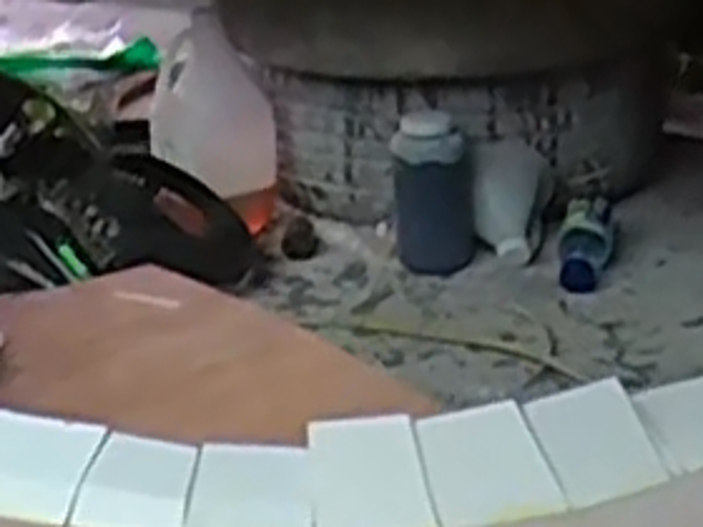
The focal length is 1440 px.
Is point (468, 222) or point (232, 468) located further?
point (468, 222)

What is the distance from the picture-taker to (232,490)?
1.838 feet

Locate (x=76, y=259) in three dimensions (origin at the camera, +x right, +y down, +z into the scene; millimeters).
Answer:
(-308, -5, 1639)

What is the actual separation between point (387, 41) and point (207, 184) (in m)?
0.309

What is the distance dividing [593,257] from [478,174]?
0.182 metres

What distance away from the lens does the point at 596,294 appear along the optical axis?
173.0cm

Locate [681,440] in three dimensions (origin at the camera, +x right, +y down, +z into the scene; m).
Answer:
(0.135, 0.072, 0.585)

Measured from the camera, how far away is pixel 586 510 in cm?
55.7

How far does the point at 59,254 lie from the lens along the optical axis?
164.8 cm

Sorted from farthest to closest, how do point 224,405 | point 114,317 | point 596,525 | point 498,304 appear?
point 498,304 → point 114,317 → point 224,405 → point 596,525

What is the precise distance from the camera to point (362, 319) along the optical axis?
1683 mm

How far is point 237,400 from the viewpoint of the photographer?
3.110ft

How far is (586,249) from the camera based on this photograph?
5.911 feet

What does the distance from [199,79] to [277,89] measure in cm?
10.3

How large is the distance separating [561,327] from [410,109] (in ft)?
1.267

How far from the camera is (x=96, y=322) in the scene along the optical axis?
1.089 m

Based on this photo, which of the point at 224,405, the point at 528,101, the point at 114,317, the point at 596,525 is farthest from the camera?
the point at 528,101

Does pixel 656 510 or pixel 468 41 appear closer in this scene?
pixel 656 510

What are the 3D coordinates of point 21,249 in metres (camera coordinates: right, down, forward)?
(-0.375, -0.016, 1.664)

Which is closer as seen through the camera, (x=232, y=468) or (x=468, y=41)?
(x=232, y=468)

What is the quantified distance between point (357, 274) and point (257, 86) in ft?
1.001

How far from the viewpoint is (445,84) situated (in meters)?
1.817

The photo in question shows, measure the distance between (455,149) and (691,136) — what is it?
586mm
